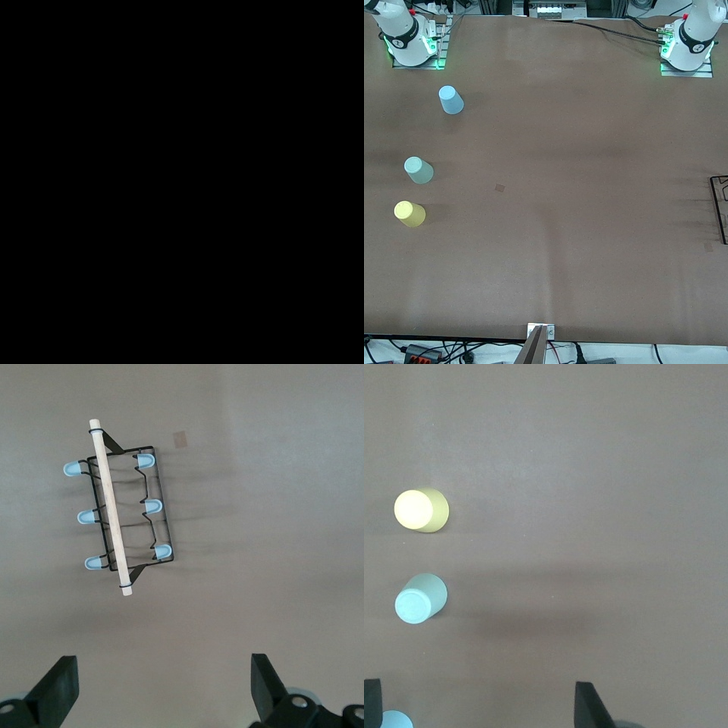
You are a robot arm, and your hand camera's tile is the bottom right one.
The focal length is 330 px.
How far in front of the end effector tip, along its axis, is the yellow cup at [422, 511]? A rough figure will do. Roughly 333 millimetres ahead of the tips.
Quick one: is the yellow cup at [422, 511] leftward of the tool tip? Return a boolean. true
